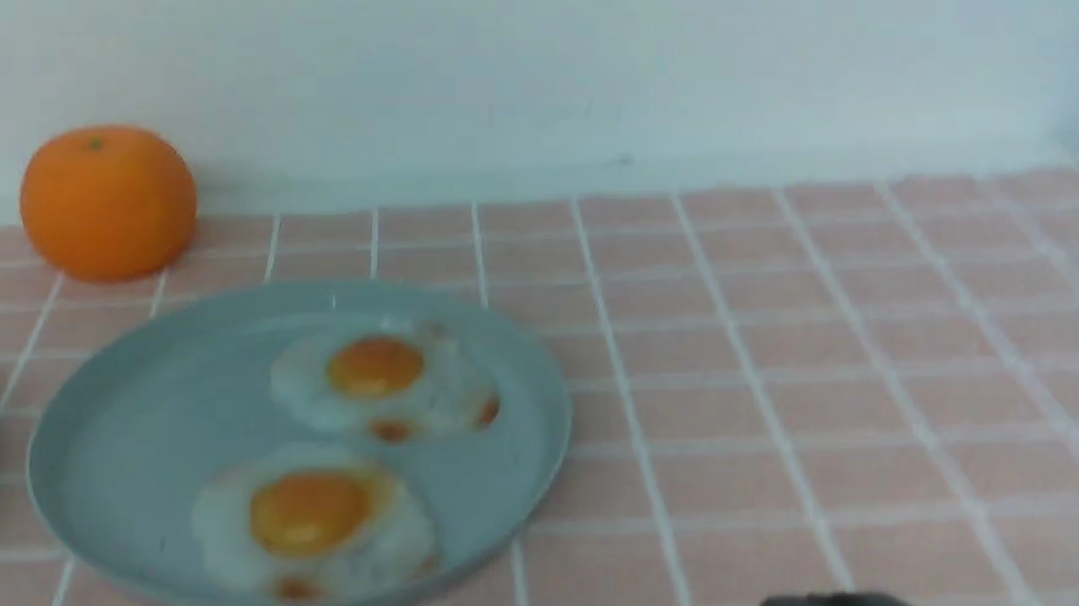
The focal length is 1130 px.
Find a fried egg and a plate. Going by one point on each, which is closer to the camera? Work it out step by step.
Fried egg: pixel (309, 521), depth: about 35.7 cm
Plate: pixel (164, 412), depth: about 42.3 cm
Depths: 35.7 < 42.3
Closer: fried egg
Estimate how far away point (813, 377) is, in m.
0.420
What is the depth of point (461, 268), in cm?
50.5
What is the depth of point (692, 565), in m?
0.346
